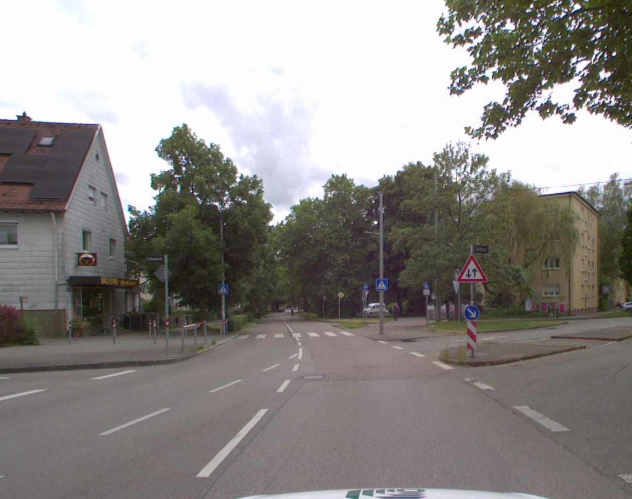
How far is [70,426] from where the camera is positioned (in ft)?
22.3

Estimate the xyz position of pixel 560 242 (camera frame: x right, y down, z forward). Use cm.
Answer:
(2612, -89, 4885)

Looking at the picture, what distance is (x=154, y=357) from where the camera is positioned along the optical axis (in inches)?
600

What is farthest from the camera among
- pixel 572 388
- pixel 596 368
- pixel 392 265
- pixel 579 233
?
pixel 392 265

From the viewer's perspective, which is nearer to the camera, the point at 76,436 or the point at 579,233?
the point at 76,436

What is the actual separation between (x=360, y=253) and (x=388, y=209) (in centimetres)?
1165

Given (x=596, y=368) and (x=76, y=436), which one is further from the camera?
(x=596, y=368)

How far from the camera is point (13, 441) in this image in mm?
6199

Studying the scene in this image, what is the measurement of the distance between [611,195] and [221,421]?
259 feet

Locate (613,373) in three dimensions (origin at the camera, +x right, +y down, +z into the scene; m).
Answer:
(6.41, 2.61, 9.44)

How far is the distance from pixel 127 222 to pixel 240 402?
26.9m

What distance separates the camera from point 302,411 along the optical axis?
23.4 ft

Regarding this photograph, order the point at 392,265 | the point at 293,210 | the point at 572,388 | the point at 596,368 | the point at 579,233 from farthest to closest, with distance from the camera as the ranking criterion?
1. the point at 293,210
2. the point at 392,265
3. the point at 579,233
4. the point at 596,368
5. the point at 572,388

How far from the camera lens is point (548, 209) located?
43664 millimetres

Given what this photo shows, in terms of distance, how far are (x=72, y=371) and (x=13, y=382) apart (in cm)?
181

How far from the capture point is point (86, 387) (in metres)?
10.4

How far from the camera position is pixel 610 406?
637 cm

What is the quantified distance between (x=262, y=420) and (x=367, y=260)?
54768 millimetres

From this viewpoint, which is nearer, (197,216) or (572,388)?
(572,388)

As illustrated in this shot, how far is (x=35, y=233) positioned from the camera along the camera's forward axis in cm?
2602

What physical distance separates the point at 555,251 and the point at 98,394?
42803 mm

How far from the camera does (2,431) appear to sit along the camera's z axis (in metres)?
6.82

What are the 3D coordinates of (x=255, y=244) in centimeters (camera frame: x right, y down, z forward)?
(-359, -25, 3153)
